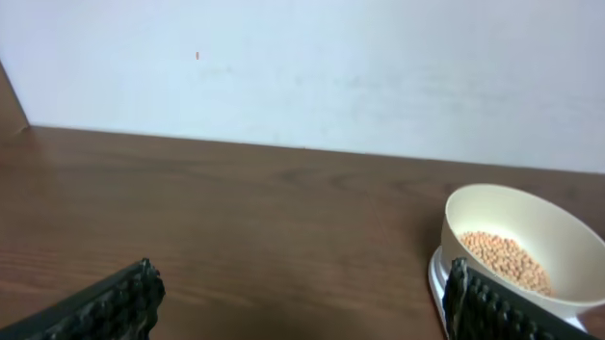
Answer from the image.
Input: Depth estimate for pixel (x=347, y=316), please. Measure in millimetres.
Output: 343 mm
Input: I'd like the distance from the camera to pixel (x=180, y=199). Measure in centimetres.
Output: 47.4 cm
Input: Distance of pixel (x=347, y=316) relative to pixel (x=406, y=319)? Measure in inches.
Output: 2.6 in
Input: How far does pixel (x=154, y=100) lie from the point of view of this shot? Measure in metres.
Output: 0.579 m
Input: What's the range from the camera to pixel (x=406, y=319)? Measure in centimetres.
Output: 34.5 cm
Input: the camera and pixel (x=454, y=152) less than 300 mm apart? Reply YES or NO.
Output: NO
